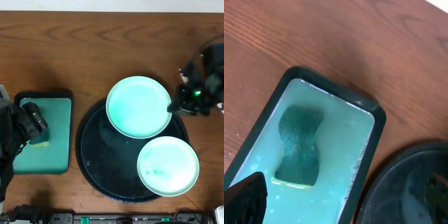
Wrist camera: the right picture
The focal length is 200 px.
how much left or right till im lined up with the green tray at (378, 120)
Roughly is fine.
0.06 m right.
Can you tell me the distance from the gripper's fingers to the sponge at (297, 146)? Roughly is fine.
0.23 m.
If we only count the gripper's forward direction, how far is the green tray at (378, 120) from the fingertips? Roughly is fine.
0.26 m.
